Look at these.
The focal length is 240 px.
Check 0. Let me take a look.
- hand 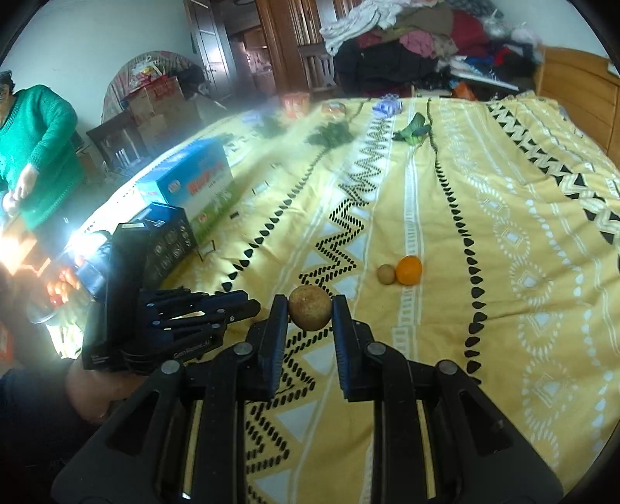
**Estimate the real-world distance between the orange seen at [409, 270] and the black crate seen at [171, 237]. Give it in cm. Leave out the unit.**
32.1

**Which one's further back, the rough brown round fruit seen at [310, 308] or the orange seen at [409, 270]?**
orange

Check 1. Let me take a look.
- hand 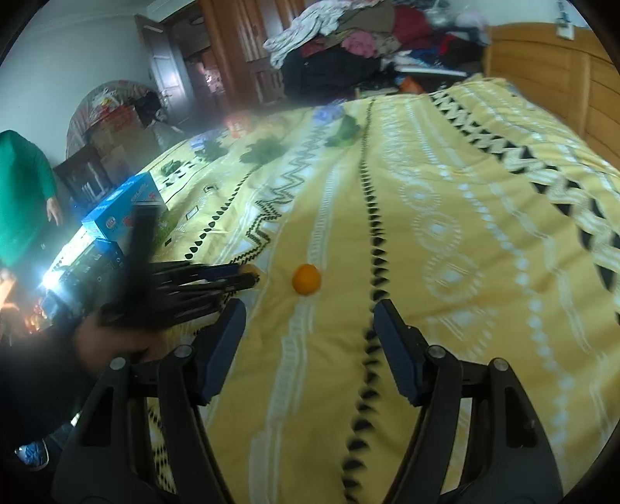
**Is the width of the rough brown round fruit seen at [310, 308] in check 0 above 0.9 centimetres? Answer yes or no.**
yes

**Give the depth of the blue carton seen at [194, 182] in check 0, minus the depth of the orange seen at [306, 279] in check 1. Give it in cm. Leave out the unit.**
9.1

